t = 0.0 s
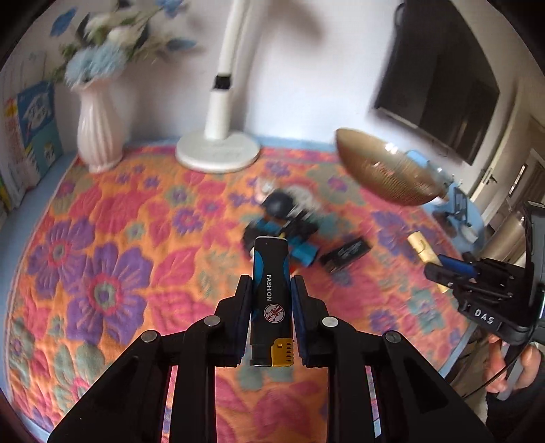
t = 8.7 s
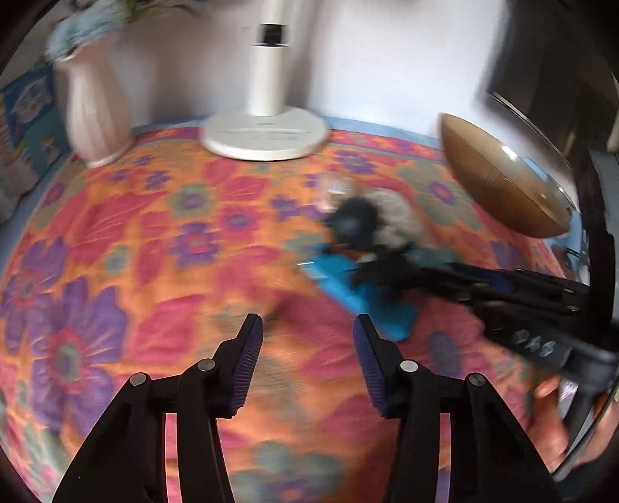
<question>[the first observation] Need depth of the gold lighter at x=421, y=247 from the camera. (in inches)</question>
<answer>7.4 inches</answer>
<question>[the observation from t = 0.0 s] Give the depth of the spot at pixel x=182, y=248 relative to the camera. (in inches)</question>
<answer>8.3 inches</answer>
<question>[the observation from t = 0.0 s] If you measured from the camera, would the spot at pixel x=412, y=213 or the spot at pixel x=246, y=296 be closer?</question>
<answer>the spot at pixel x=246, y=296</answer>
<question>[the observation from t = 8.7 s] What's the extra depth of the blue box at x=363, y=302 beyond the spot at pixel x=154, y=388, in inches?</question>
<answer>2.9 inches</answer>
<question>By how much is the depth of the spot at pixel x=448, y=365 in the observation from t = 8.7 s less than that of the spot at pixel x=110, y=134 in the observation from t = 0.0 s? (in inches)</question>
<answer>4.6 inches</answer>
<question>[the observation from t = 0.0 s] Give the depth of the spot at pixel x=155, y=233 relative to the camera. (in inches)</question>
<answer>8.4 inches</answer>
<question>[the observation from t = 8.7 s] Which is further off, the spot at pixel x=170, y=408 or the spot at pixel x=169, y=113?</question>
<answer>the spot at pixel x=169, y=113</answer>
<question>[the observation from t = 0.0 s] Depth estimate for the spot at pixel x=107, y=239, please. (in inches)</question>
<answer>7.4 inches</answer>
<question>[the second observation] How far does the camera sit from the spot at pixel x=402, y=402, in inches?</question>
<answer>2.4 inches</answer>
